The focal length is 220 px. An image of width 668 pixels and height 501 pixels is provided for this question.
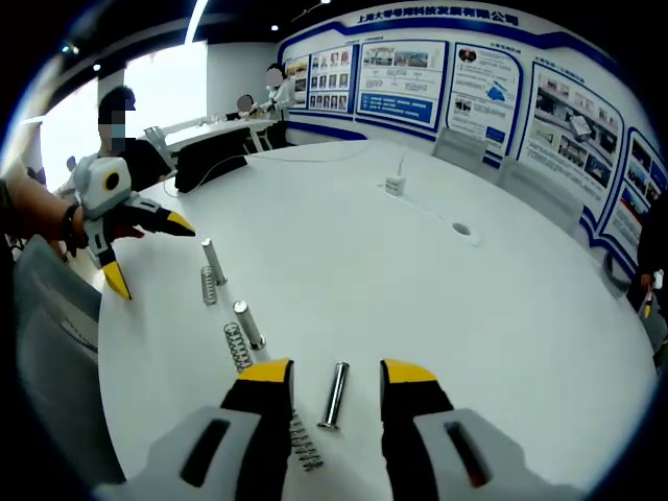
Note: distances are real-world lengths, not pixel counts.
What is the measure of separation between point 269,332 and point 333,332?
6.1 cm

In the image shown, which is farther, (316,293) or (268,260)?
(268,260)

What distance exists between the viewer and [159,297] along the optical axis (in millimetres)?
202

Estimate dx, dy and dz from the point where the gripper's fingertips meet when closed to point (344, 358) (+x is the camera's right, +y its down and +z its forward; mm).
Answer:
(2, 27, 54)

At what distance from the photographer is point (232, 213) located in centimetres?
35.7

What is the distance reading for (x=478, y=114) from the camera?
1328mm

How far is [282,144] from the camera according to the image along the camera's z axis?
2.321 m

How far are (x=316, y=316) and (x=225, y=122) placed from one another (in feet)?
10.159

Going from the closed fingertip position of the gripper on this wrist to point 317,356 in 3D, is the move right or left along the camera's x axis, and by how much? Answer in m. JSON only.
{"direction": "left", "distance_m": 0.022}

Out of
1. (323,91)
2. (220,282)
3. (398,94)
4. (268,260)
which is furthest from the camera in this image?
(323,91)

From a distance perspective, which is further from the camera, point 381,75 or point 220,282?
point 381,75

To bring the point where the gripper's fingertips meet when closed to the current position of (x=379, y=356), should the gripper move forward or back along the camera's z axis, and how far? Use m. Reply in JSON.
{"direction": "forward", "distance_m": 0.057}

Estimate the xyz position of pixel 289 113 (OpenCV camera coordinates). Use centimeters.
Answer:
(-94.3, -281.0, 355.0)

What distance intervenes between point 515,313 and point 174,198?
2.289 feet

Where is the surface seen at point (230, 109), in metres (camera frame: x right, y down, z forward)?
(-2.056, -2.828, 3.116)

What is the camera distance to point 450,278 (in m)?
0.267

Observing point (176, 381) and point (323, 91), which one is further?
point (323, 91)

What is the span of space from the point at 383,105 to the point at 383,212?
2404 millimetres

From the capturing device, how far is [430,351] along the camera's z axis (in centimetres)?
18.6

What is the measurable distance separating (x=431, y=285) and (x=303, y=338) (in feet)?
0.545

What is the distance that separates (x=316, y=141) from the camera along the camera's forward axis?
3.269 metres

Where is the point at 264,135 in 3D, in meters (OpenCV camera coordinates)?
(-0.798, -1.329, 2.032)

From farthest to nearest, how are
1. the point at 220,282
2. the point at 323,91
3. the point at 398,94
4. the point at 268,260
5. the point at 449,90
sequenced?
the point at 323,91
the point at 398,94
the point at 449,90
the point at 268,260
the point at 220,282

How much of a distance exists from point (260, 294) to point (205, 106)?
4.478 metres

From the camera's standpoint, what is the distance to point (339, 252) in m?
0.292

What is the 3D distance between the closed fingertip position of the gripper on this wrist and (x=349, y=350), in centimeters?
6.5

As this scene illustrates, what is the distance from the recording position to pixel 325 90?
102.92 inches
